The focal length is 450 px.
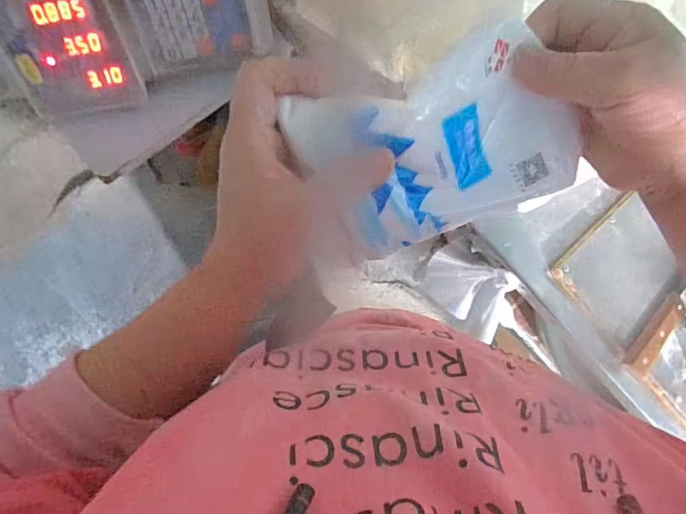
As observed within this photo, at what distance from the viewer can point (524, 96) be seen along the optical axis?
24.3 centimetres

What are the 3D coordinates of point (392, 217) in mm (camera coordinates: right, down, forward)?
(30, -22, 263)

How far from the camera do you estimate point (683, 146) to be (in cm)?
20.9

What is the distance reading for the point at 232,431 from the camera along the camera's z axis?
0.645ft

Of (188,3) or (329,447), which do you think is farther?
(188,3)

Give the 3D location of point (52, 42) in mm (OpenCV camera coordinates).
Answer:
(-313, -231, 539)

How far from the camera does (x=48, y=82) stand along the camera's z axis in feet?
1.853

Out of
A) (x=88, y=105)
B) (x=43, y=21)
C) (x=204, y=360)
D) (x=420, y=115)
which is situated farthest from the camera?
(x=88, y=105)

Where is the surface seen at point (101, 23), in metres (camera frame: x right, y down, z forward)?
(-0.261, -0.252, 0.538)

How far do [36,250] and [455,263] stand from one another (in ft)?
4.132

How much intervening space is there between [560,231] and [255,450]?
0.532m

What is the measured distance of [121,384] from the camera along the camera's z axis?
25.1 cm

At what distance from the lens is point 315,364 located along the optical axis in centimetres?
24.9

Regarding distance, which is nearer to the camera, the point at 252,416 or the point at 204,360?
the point at 252,416

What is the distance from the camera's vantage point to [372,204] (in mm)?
255

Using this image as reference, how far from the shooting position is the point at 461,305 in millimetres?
664

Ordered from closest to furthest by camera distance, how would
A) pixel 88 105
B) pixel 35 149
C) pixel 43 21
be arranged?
pixel 43 21
pixel 88 105
pixel 35 149

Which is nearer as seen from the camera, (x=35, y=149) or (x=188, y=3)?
(x=188, y=3)

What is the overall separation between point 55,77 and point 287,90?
454 millimetres

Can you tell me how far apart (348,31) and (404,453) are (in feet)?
1.657

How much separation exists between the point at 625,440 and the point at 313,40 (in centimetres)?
57.2

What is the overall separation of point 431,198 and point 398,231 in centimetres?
2.8

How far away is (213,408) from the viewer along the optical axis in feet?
0.708
